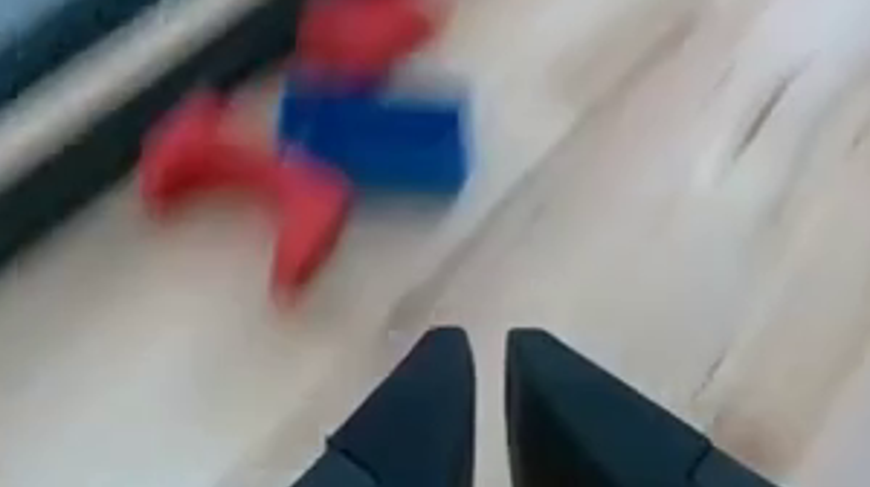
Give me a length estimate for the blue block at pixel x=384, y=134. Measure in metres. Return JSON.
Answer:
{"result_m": 0.063}
